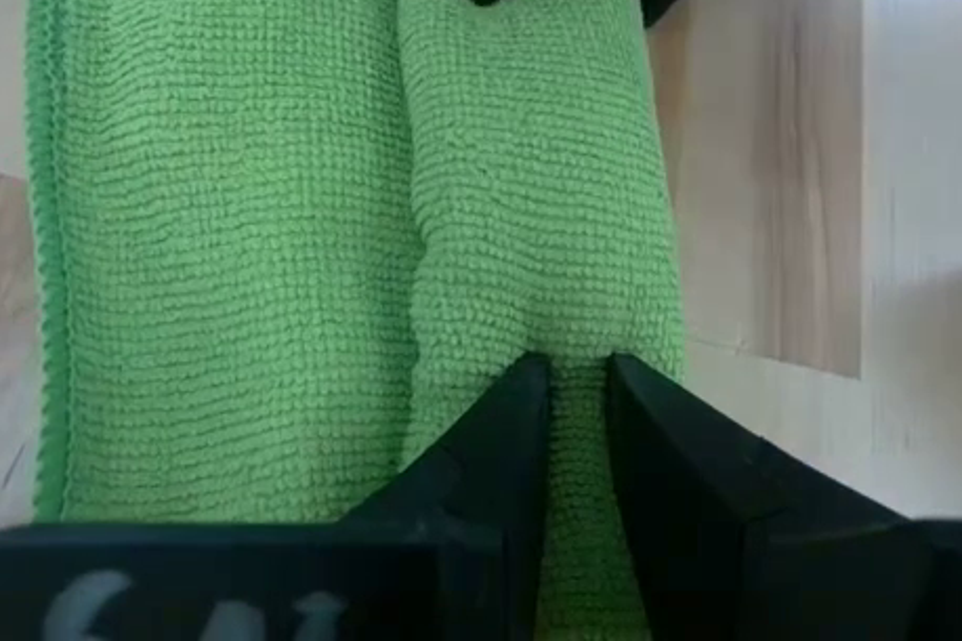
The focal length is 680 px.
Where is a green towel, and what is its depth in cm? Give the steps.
Position in the image: (347, 164)
Opposite edges: (40, 259), (675, 259)
Size in pixels = 675 − 40 = 635 px
Real size ≈ 9.8 cm
Distance from the camera = focal length × real size ÷ size in pixels = 680 × 9.8 ÷ 635 = 10.5 cm
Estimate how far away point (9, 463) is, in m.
0.096
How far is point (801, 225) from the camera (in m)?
0.135
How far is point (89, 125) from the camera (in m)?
0.108
